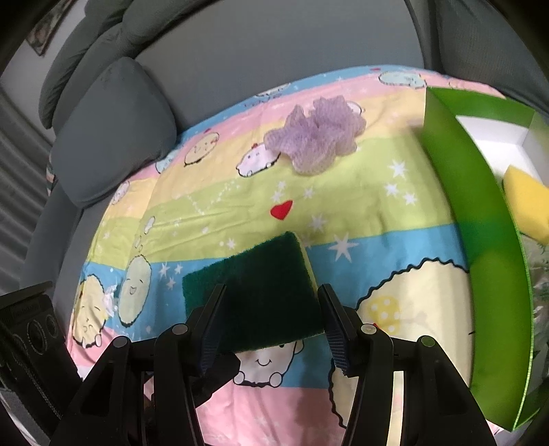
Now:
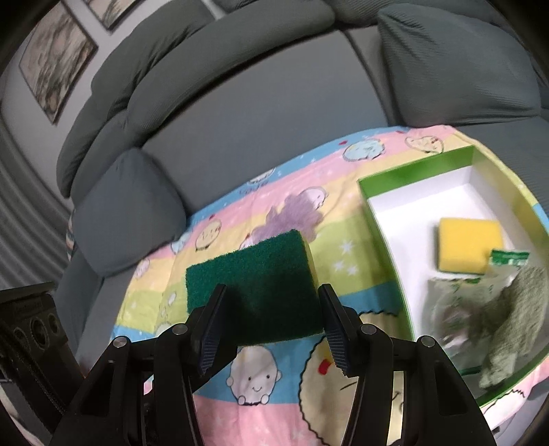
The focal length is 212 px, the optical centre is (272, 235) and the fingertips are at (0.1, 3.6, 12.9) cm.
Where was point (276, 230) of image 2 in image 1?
[301, 135]
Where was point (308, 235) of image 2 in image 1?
[348, 146]
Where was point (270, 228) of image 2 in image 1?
[292, 133]
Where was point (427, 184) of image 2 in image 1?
[489, 126]
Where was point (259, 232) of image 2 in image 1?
[276, 134]
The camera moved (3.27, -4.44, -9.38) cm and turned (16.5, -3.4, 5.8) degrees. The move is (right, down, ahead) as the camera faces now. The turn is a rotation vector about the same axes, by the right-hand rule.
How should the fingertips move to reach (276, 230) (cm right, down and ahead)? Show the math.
Match in image 1: (301, 135)
Lens distortion: too large to triangulate
Estimated depth ≈ 33.3 cm
Right of the camera = (x - centre x) * depth / focal length = (276 - 272) * 33.3 / 212 = 0.6 cm
Down from the camera = (y - centre y) * depth / focal length = (230 - 235) * 33.3 / 212 = -0.8 cm
From the fingertips = (right, down, depth) - fingertips = (0.6, -0.8, 33.3) - (0.1, 3.6, 12.9) = (0.5, -4.4, 20.4) cm
Between the fingers? no
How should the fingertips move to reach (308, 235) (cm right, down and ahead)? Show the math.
Match in image 1: (348, 146)
Lens distortion: too large to triangulate
Estimated depth ≈ 30.7 cm
Right of the camera = (x - centre x) * depth / focal length = (308 - 272) * 30.7 / 212 = 5.2 cm
Down from the camera = (y - centre y) * depth / focal length = (235 - 235) * 30.7 / 212 = 0.0 cm
From the fingertips = (right, down, depth) - fingertips = (5.2, 0.0, 30.7) - (0.1, 3.6, 12.9) = (5.1, -3.6, 17.8) cm
Between the fingers? no
